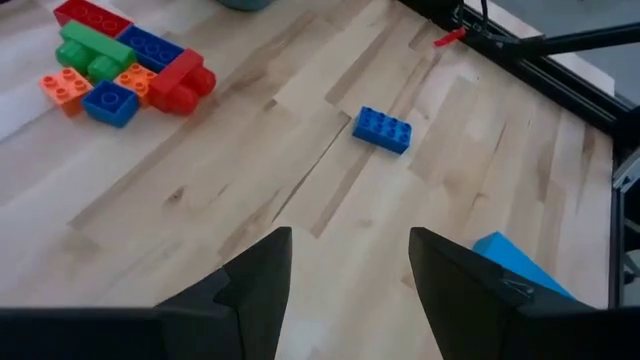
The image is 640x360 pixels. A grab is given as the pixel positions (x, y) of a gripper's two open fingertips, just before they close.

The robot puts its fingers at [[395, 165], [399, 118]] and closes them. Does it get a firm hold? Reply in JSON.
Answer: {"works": true}

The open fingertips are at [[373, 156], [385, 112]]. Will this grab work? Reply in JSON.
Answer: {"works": true}

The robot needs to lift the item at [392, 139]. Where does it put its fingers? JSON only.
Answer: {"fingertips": [[345, 120], [413, 144]]}

